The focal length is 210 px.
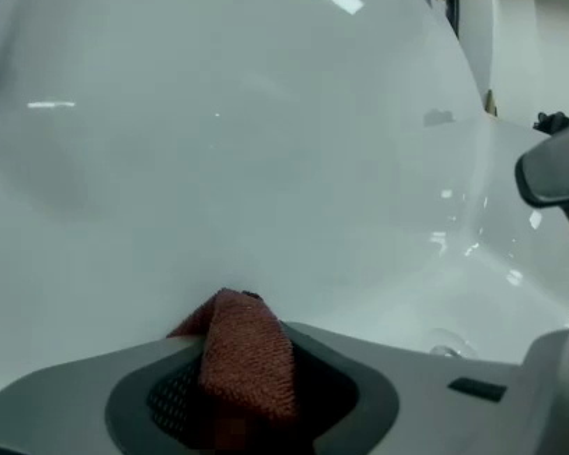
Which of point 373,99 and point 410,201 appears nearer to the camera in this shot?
point 373,99

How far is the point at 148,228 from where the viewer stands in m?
0.09

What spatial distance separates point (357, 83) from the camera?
0.12 metres

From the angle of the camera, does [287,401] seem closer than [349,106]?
Yes

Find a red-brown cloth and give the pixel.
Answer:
[247, 366]

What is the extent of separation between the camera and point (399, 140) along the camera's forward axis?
0.16 meters

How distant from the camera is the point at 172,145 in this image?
88 mm

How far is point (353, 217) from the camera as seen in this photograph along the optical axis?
0.490 ft

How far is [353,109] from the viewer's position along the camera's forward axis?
12.5 centimetres

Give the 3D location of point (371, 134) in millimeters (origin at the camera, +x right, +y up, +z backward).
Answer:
(63, 65, -141)

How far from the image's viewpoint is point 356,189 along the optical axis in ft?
0.47

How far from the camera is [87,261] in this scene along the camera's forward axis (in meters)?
0.08

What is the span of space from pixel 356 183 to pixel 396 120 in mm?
72

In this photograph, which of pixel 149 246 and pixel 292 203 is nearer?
pixel 149 246

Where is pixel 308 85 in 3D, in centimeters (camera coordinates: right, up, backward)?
(1.6, 7.7, -10.4)

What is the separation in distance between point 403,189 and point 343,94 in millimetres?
103

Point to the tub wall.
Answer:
(218, 123)

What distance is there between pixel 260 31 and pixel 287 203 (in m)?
0.09

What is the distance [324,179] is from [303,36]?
8.1 centimetres
